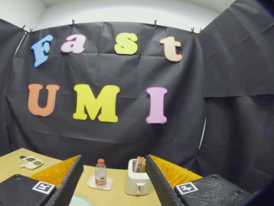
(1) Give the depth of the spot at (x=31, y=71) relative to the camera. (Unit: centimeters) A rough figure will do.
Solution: 87 cm
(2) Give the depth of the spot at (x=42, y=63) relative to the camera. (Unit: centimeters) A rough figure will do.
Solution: 89 cm
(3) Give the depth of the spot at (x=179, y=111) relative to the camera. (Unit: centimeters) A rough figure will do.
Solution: 95 cm
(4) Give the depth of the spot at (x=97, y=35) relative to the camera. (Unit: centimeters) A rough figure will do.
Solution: 97 cm
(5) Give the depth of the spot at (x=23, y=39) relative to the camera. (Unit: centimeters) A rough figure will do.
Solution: 82 cm
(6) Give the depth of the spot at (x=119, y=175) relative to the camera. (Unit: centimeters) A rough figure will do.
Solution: 67 cm
